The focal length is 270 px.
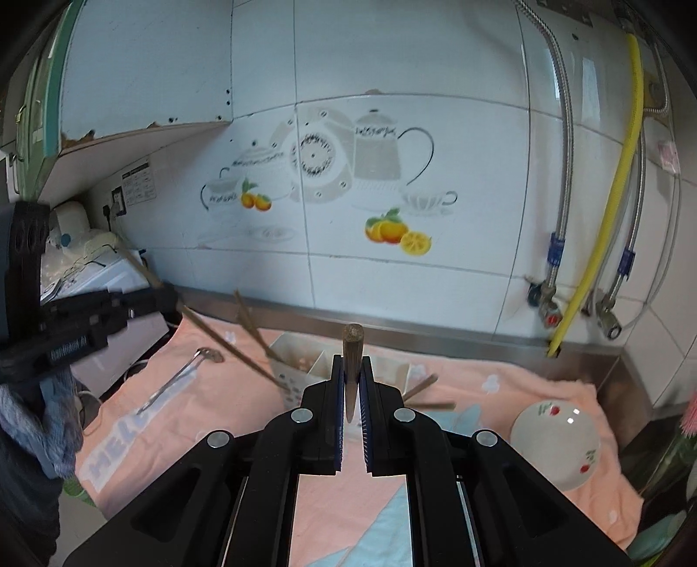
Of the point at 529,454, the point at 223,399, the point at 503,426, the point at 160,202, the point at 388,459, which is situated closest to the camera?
the point at 388,459

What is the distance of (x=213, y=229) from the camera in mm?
483

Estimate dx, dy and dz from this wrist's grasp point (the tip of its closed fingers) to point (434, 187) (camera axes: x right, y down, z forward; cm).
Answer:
(11.6, -18.5, 20.0)

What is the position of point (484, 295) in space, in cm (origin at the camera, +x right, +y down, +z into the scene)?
(21.6, -0.1, 38.5)

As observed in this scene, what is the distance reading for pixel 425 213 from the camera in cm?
35.2

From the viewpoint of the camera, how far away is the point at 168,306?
0.543 feet

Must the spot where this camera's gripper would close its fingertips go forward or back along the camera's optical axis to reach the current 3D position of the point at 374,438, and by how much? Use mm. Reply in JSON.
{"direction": "back", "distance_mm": 57}

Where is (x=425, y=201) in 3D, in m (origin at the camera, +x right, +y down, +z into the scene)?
(0.107, -0.132, 0.344)

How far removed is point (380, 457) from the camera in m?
0.07

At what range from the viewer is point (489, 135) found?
0.873 feet

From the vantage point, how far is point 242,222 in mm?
454

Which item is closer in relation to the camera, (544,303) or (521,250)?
(544,303)

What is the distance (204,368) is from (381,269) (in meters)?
0.42

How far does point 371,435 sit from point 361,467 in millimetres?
340

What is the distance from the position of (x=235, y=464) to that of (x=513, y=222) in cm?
39.6

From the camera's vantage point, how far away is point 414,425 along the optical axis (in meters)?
0.07

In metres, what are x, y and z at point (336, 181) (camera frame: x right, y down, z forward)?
(-0.016, -0.168, 0.367)

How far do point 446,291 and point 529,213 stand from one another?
0.588 ft

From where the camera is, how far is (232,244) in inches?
19.19

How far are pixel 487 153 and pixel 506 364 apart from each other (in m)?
0.34

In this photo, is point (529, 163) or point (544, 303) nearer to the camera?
point (529, 163)

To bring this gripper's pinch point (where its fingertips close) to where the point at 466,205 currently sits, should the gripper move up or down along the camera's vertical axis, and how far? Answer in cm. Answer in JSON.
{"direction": "up", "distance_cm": 16.2}

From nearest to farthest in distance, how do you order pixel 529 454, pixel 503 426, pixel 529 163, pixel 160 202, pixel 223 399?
pixel 529 163, pixel 529 454, pixel 503 426, pixel 223 399, pixel 160 202

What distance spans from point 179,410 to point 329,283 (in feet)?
1.26

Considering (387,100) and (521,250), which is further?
(521,250)

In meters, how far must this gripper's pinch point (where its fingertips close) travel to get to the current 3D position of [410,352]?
0.34

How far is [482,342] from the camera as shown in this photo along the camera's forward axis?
39.8 cm
